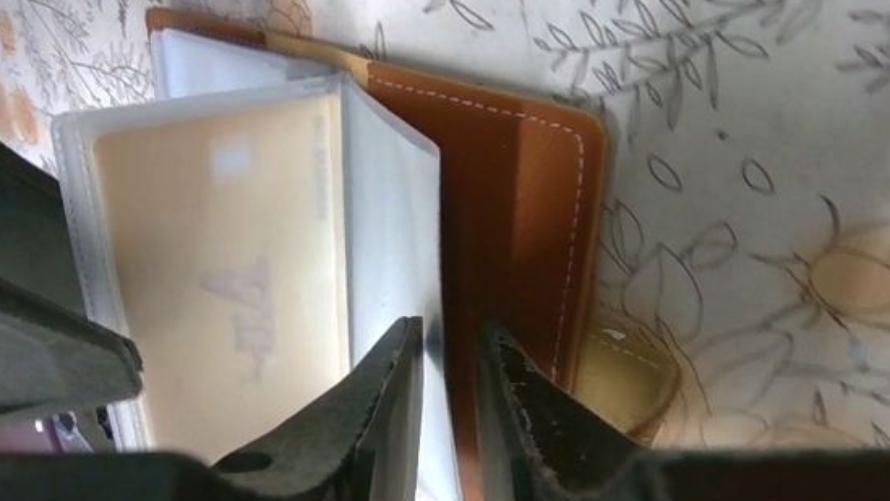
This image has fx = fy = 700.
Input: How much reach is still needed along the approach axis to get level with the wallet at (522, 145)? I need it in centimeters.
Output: around 2.0 cm
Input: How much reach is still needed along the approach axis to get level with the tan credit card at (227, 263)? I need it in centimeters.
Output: around 1.3 cm
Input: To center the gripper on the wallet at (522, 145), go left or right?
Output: right
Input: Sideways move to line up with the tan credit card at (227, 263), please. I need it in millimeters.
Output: left: 48 mm
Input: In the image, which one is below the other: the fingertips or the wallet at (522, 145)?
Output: the fingertips
